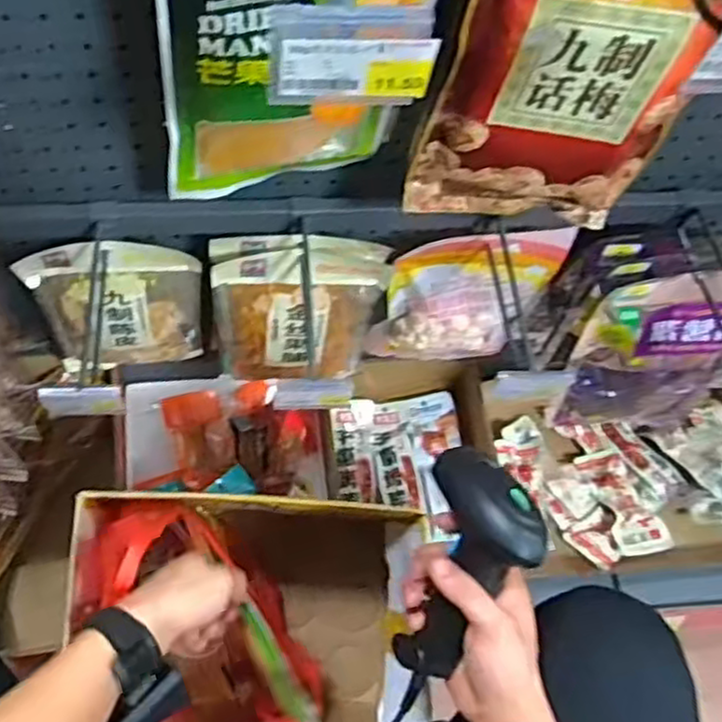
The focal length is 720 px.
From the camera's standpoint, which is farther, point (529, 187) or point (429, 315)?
point (429, 315)

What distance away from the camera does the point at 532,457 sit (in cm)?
105.9

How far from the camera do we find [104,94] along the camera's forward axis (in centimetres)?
55.1

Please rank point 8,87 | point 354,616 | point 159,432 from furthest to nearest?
1. point 159,432
2. point 354,616
3. point 8,87

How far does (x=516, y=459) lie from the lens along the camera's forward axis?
1055 mm

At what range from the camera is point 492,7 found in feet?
1.468

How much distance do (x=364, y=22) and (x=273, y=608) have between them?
0.681 metres

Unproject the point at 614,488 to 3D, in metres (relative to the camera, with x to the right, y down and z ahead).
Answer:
(0.346, 0.178, 1.058)

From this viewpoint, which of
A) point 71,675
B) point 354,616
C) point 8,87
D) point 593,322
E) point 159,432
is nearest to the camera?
point 71,675

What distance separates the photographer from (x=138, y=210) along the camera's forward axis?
0.671 m

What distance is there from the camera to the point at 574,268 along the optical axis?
31.94 inches

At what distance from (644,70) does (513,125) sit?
0.268 feet

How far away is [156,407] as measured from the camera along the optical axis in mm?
1021

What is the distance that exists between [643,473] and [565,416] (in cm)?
28.7

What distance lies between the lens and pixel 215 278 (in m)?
0.679

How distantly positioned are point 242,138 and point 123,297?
0.247m

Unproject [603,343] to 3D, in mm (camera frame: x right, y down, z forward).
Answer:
(244, -17, 781)

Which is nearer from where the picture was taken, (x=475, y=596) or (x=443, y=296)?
(x=475, y=596)

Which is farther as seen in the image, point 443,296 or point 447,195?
point 443,296

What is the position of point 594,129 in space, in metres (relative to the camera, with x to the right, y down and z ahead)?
(0.153, -0.155, 0.517)

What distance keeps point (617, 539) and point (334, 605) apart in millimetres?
408

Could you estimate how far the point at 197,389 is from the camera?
105.7 centimetres

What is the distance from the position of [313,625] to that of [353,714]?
10.7 cm
